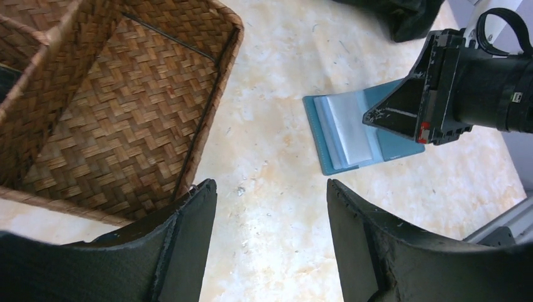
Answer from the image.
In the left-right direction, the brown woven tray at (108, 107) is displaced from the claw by 0.146 metres left.
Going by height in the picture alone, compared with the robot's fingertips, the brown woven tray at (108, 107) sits higher.
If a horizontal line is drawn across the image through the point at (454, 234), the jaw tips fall above it.
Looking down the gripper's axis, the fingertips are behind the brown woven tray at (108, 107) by 0.104 metres.
